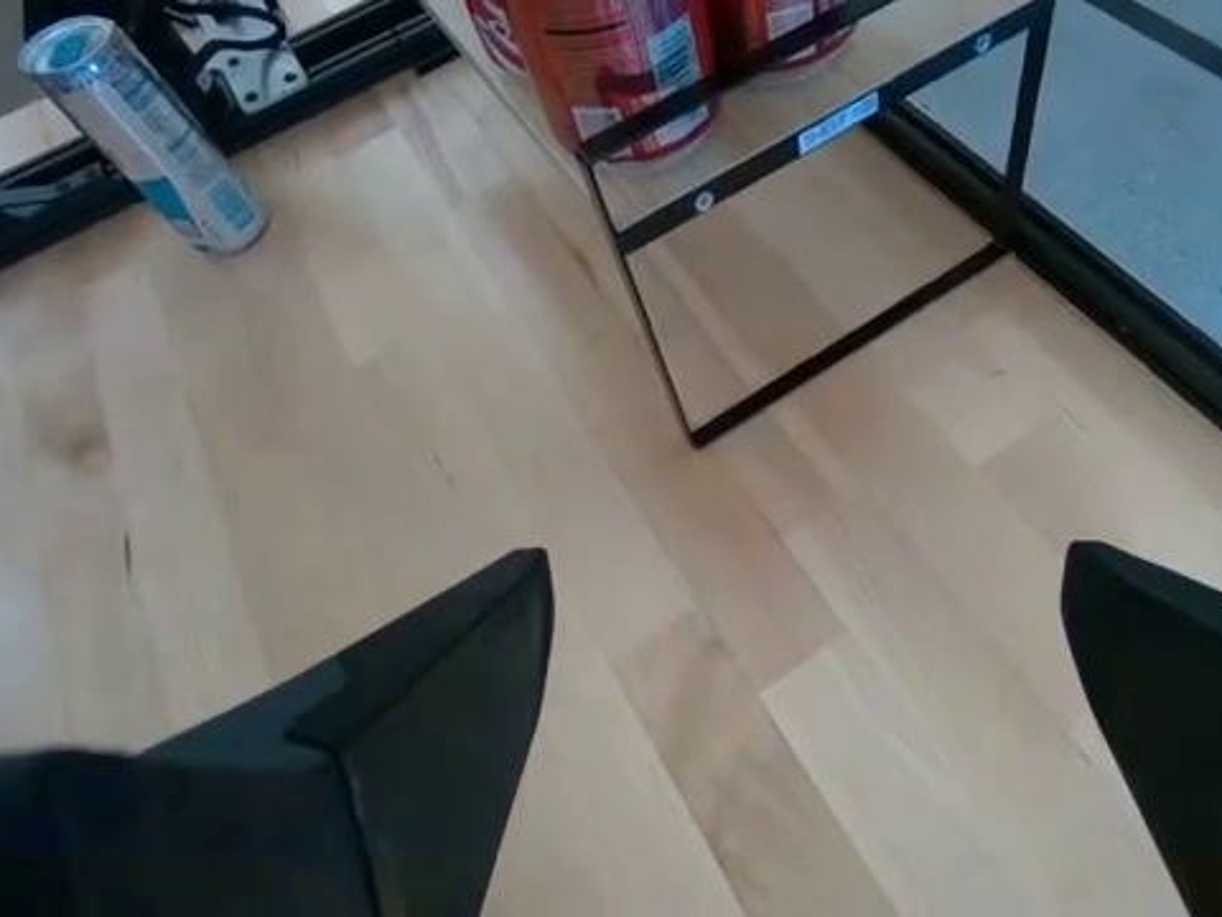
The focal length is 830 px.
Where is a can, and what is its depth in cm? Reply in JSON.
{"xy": [82, 62], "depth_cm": 43.2}
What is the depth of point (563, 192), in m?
0.523
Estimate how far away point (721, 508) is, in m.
0.394
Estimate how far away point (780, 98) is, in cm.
30.5
